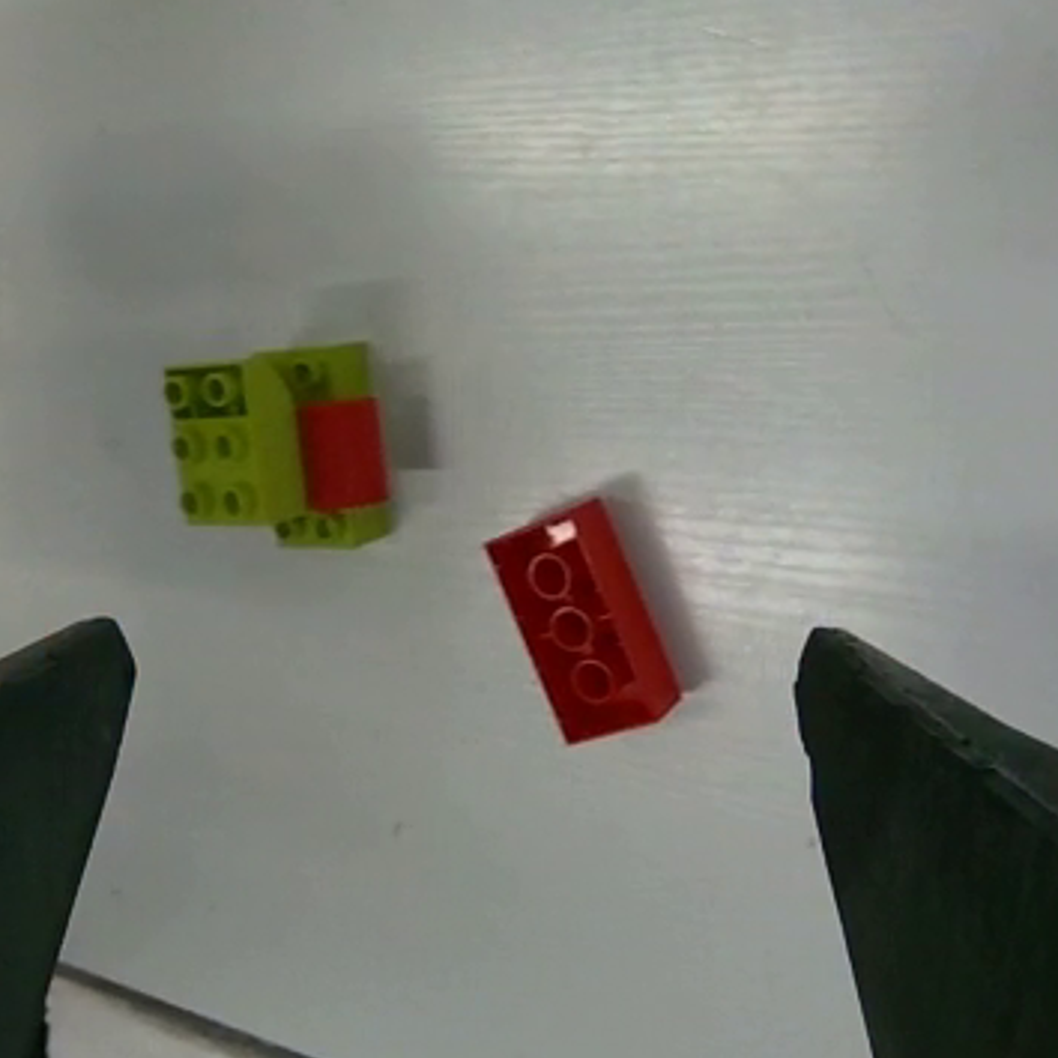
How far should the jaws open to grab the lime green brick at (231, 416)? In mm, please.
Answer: 36 mm
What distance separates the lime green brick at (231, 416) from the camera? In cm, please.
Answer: 32.9 cm
